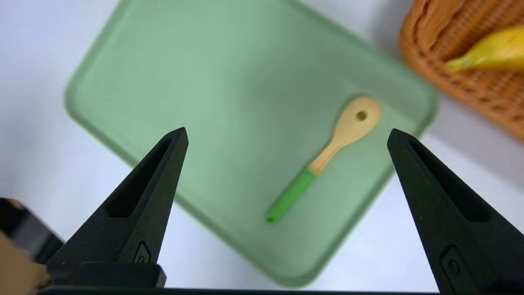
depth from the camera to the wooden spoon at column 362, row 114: 275mm.
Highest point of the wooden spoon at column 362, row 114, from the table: 23mm.
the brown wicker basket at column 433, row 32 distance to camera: 256mm.
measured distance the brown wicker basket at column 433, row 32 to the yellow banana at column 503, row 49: 58mm.
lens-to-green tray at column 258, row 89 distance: 310mm.
